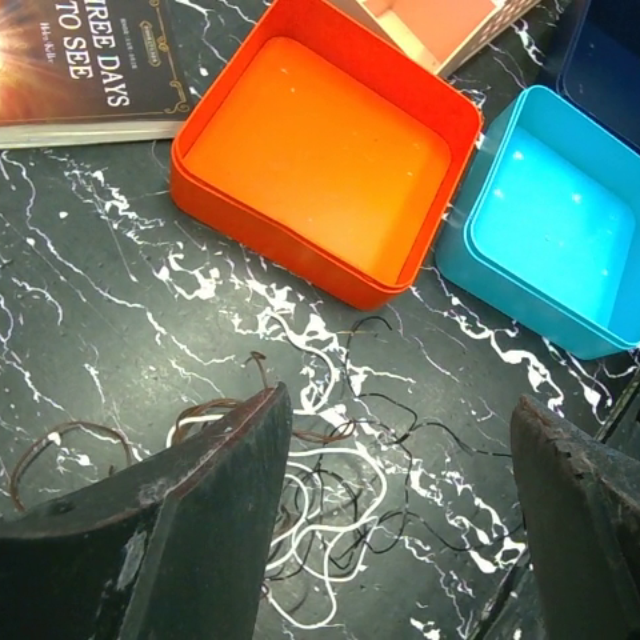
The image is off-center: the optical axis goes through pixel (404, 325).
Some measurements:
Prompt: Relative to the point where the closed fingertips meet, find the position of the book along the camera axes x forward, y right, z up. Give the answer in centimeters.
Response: [22.9, -26.0, 18.9]

